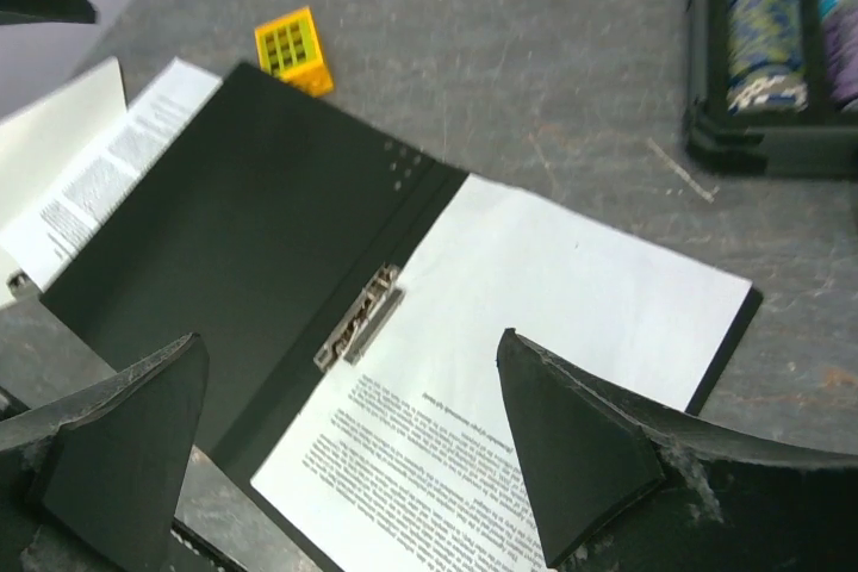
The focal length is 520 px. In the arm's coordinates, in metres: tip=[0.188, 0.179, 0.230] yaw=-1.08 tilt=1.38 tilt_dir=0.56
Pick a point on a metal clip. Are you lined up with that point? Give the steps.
Metal clip: pixel (375, 304)
Going straight down, the gripper lands at: (456, 461)
Offset right in the picture ≈ -0.053 m
Offset up in the picture ≈ 0.120 m
Picture right, in the arm's axes = (cos(yaw), sin(yaw)) = (cos(-1.08), sin(-1.08)) = (0.471, -0.882)
Picture up, in the arm's axes = (-sin(yaw), cos(yaw)) = (0.882, 0.471)
Move = offset right × picture right + offset up × picture up = -0.053 × (0.471, -0.882) + 0.120 × (0.882, 0.471) = (0.081, 0.103) m
Target = tip + move = (0.188, 0.179) + (0.081, 0.103) = (0.269, 0.282) m
Distance to move = √(0.081² + 0.103²) = 0.131 m
Lined up (within 0.02 m)? 0.131 ≥ 0.02, so no
